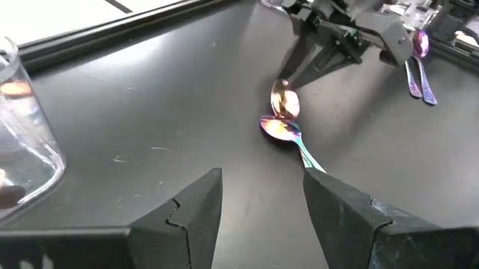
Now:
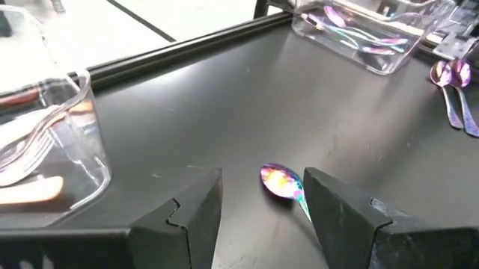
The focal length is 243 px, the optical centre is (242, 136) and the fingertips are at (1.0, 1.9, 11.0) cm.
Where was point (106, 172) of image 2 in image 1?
[59, 161]
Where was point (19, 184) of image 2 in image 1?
out of view
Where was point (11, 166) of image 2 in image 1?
out of view
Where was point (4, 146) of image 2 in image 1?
out of view
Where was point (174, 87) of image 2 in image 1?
[131, 64]
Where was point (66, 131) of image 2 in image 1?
[6, 118]
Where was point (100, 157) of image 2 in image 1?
[50, 144]
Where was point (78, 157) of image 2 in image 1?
[23, 146]
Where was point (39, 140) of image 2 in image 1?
out of view
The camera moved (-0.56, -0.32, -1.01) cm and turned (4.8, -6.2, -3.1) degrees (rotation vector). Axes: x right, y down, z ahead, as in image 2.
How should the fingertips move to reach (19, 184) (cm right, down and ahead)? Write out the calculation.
Same point in image 1: out of view, so can't triangulate
Depth ≈ 20.4 cm
Right of the camera ≈ -19.0 cm
Down from the camera ≈ 4.1 cm
Offset = (right, down, depth) - fingertips = (-19.0, 4.1, 20.4) - (1.0, 1.9, 11.0) = (-20.0, 2.2, 9.4) cm
Would the fingertips close on that exact spot? no
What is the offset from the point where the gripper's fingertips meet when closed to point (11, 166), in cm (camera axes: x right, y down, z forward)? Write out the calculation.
Same point in image 1: out of view, so can't triangulate
Depth ≈ 20.4 cm
Right of the camera ≈ -19.6 cm
Down from the camera ≈ 2.5 cm
Offset = (right, down, depth) - fingertips = (-19.6, 2.5, 20.4) - (1.0, 1.9, 11.0) = (-20.6, 0.6, 9.4) cm
Would the fingertips close on that exact spot? no
